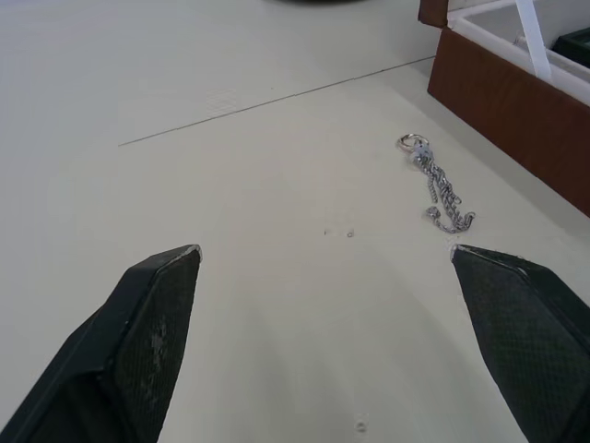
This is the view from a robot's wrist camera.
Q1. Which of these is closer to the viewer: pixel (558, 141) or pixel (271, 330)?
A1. Pixel (271, 330).

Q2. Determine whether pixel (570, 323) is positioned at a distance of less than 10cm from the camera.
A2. Yes.

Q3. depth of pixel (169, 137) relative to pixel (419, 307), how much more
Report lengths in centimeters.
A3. ~10.1cm.

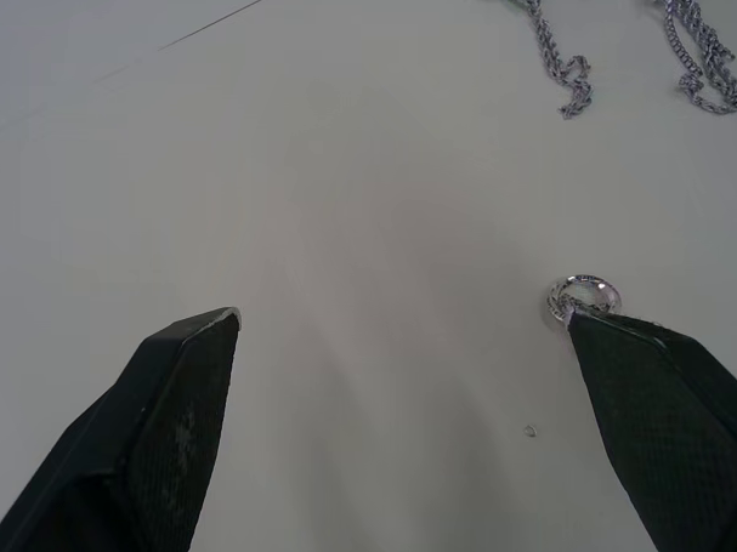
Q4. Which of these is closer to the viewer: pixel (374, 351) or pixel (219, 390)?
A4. Pixel (219, 390).

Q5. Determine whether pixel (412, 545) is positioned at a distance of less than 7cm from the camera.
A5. No.

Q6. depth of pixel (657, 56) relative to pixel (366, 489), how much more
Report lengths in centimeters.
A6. ~5.0cm.

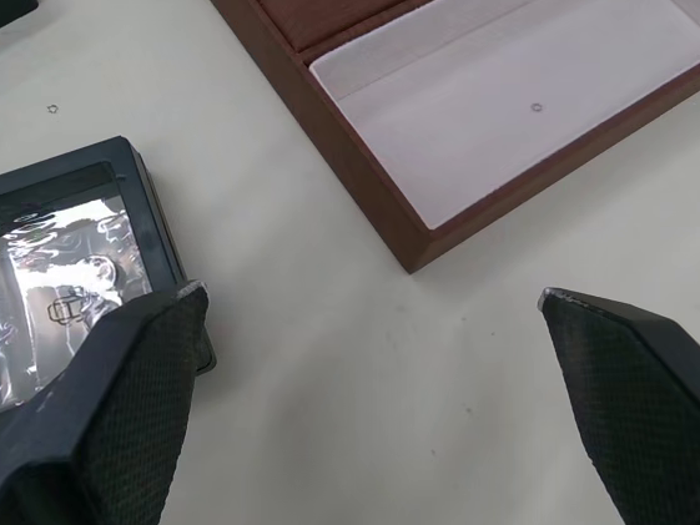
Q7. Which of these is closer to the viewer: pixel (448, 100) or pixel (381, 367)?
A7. Pixel (381, 367).

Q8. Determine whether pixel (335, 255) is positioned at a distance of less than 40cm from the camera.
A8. Yes.

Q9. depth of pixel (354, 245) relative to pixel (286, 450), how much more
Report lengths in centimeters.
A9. ~2.2cm.

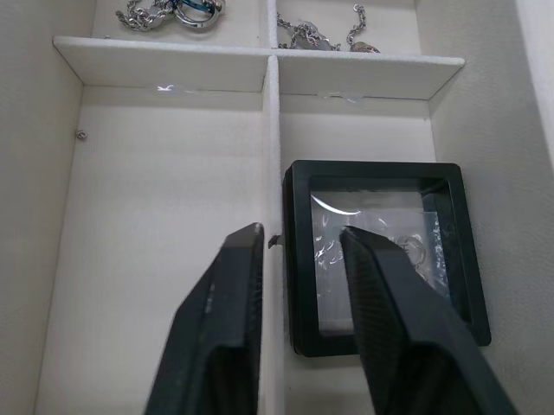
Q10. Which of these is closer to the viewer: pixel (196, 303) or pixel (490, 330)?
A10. Pixel (196, 303).

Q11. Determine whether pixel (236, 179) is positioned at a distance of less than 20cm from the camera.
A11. Yes.

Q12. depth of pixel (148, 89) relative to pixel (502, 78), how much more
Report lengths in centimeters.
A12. ~2.6cm.

